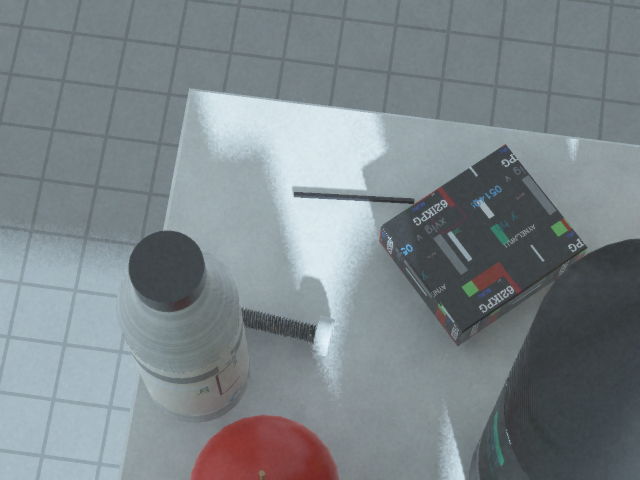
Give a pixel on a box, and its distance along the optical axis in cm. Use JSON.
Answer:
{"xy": [481, 244], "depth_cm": 76.2}

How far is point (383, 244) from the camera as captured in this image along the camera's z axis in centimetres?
78.4

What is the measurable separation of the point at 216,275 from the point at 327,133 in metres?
0.184

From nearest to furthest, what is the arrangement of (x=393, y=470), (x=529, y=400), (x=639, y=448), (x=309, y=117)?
1. (x=639, y=448)
2. (x=529, y=400)
3. (x=393, y=470)
4. (x=309, y=117)

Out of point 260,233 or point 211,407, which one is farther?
point 260,233

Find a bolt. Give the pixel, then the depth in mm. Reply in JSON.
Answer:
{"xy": [293, 328], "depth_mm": 761}

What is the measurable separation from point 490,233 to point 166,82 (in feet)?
2.882

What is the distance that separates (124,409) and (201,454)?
2.585ft

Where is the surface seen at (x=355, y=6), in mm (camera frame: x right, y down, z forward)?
(37, -243, 1623)

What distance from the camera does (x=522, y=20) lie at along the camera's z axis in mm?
1617

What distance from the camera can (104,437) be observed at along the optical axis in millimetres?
1472

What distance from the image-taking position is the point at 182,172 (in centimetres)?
80.2

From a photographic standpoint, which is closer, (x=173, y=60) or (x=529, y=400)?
(x=529, y=400)

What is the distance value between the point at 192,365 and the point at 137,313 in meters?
0.038

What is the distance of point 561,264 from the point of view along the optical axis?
75.9cm

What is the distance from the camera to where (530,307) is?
2.550 feet

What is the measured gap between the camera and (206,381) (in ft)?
2.262

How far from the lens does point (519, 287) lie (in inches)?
29.73

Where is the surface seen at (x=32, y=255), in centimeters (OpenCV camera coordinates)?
(-28.3, 1.5, 153.2)
